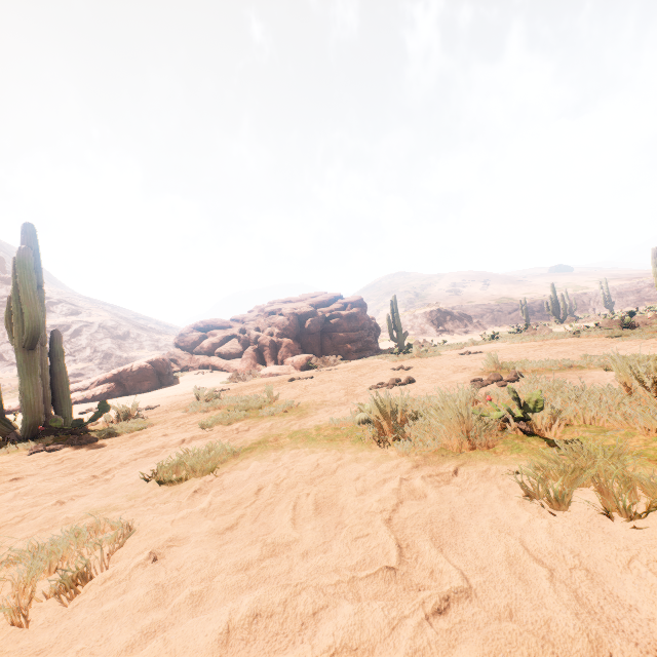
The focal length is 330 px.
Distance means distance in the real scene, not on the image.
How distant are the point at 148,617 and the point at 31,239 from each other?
7.38 m

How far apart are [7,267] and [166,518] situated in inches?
3649

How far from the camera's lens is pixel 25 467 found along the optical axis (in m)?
3.46

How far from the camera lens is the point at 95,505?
6.98 feet

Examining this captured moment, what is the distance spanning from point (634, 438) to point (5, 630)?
306 cm

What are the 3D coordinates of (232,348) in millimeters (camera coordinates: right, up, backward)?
(-5145, -1073, -17609)

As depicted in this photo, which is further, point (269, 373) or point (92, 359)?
point (92, 359)

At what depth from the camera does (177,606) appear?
1.10 metres

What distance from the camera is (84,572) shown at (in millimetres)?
1312

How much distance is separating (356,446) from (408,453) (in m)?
0.57

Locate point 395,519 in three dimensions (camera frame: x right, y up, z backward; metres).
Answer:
(0.30, -0.85, -1.46)

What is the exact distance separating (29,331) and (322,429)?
4992mm

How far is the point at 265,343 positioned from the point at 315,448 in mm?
14019

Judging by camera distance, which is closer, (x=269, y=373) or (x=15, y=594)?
(x=15, y=594)

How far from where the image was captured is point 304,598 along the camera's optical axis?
1.04 m

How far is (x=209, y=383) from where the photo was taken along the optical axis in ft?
44.2

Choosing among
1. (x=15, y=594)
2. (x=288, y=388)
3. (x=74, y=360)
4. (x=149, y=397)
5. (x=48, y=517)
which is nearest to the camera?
(x=15, y=594)

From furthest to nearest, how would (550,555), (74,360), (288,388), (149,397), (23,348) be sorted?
(74,360) → (149,397) → (288,388) → (23,348) → (550,555)

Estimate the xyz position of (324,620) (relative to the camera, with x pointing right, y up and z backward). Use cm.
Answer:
(-1, -86, -97)

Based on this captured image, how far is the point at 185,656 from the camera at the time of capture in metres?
0.91

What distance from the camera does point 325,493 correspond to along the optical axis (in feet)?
6.03

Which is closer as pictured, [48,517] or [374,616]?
[374,616]

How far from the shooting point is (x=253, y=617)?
996mm
